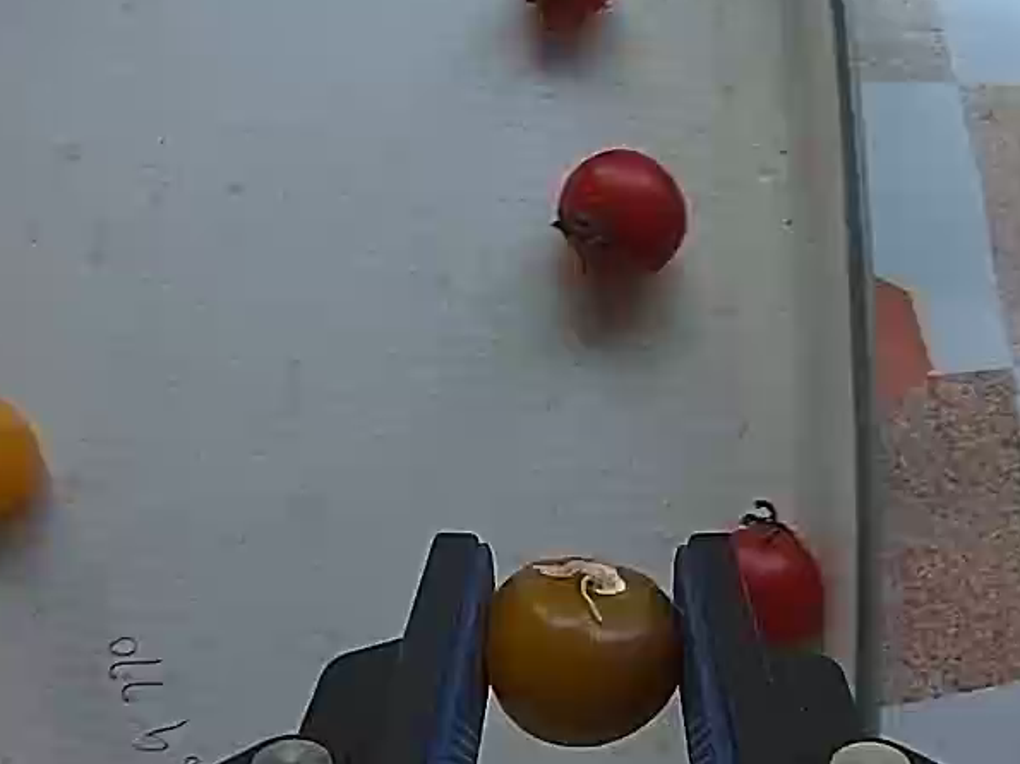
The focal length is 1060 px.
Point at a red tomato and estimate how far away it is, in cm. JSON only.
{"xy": [618, 209], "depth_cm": 17.9}
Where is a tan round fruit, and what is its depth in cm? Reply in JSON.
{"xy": [578, 634], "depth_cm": 10.7}
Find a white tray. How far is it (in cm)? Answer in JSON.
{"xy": [168, 117], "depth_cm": 19.6}
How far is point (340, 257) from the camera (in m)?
0.192
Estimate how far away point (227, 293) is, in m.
0.188
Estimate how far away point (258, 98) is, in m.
0.199
